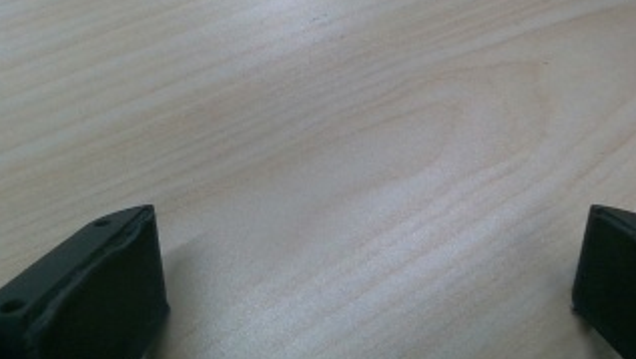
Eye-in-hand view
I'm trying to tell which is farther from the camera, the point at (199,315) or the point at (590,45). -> The point at (590,45), it's more distant.
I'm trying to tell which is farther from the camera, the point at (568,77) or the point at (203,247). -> The point at (568,77), it's more distant.
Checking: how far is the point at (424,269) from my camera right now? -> It's roughly 10.2 cm from the lens.
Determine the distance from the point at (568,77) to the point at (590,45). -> They're about 1.7 cm apart.
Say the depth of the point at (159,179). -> 11.6 cm or so.
